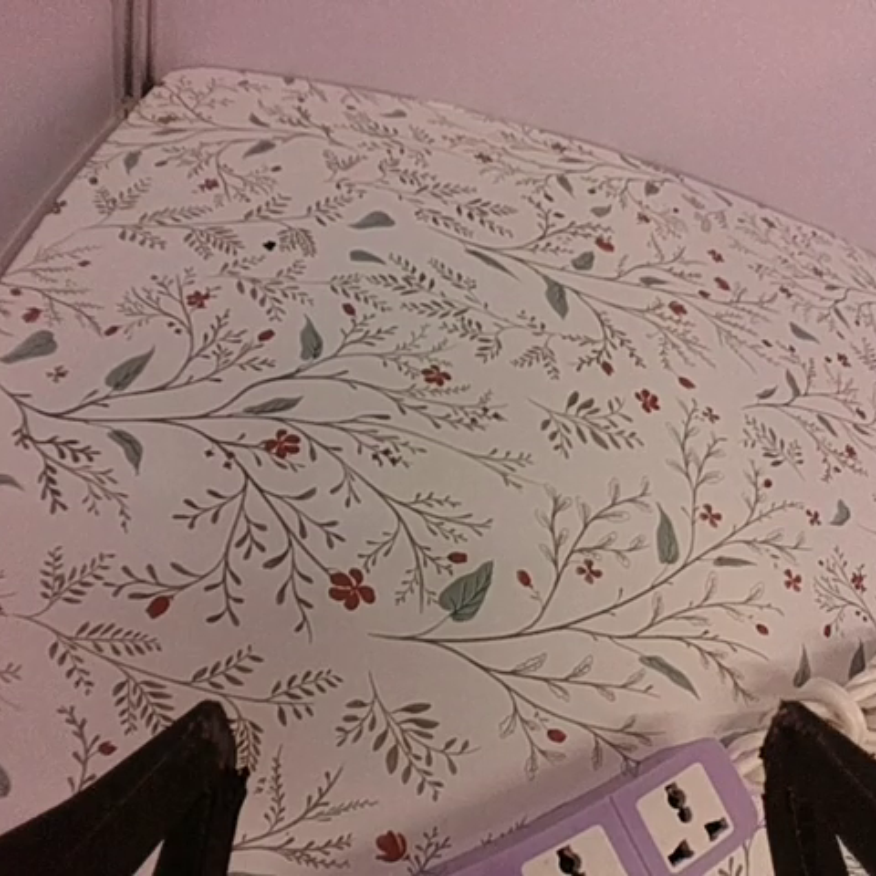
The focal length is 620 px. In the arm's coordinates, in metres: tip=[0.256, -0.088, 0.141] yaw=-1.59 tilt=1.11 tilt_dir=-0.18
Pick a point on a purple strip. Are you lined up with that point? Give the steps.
Purple strip: pixel (650, 831)
Where the gripper would land, going straight down: (382, 793)
Error right in the image ≈ 0.093 m
Error up in the image ≈ -0.015 m
Image right, in the arm's axes = (cos(yaw), sin(yaw)) = (cos(-1.59), sin(-1.59)) = (-0.019, -1.000)
Image up, in the arm's axes = (-sin(yaw), cos(yaw)) = (1.000, -0.019)
Move = error right × image right + error up × image up = 0.093 × (-0.019, -1.000) + (-0.015) × (1.000, -0.019) = (-0.017, -0.093) m
Target = tip + move = (0.256, -0.088) + (-0.017, -0.093) = (0.239, -0.181) m
Distance to move = √((-0.017)² + (-0.093)²) = 0.095 m
Lined up (within 0.02 m)? 0.095 ≥ 0.02, so no
